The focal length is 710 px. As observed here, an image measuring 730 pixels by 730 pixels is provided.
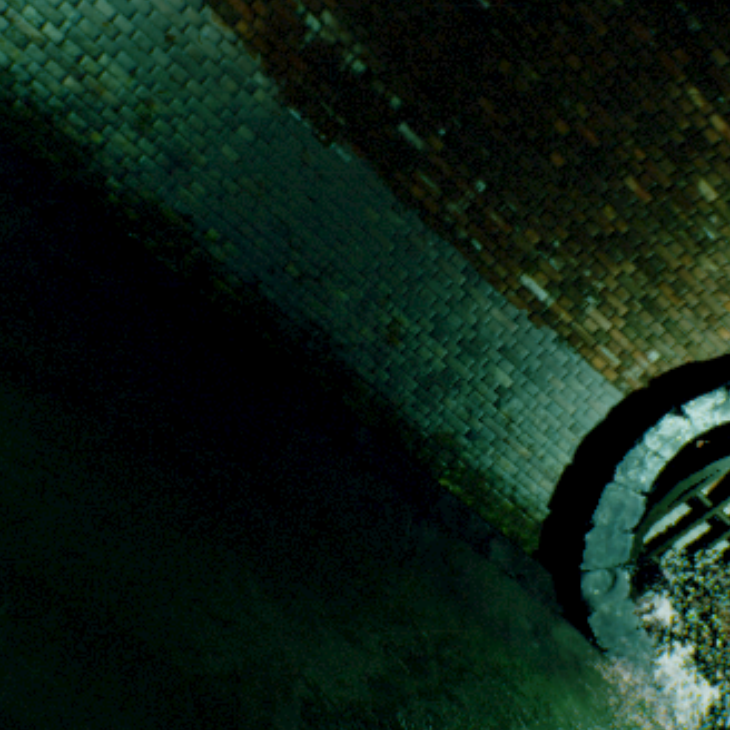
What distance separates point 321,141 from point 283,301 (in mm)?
1275

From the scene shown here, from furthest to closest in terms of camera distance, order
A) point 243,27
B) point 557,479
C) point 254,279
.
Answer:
point 557,479
point 254,279
point 243,27

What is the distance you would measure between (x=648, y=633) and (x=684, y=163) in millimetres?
4290

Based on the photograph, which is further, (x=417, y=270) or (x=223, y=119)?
(x=417, y=270)

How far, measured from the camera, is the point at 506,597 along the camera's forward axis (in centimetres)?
629

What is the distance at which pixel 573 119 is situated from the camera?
5302mm

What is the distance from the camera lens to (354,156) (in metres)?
5.39

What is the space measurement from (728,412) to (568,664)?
2609 mm

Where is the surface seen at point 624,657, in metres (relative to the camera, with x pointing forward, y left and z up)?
(6.78, -2.44, -2.72)

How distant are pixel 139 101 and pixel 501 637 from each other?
5.02 meters

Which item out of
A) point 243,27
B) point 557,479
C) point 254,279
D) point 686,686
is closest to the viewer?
point 243,27

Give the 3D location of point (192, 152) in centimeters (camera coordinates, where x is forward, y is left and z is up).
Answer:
(524, 127, 159)

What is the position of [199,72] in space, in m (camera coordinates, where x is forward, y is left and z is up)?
(5.08, 1.20, 2.13)

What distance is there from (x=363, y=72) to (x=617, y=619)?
5290 mm

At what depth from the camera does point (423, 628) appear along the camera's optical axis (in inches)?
198

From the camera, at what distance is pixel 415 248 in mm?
5668

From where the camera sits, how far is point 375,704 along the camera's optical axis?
3.99 m

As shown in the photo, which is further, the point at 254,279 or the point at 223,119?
the point at 254,279

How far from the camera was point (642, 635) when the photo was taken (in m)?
6.74

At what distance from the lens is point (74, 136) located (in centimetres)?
511

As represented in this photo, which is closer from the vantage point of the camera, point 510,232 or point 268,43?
point 268,43

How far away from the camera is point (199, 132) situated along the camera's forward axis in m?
5.21

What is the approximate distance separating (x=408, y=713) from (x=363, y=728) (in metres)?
0.55
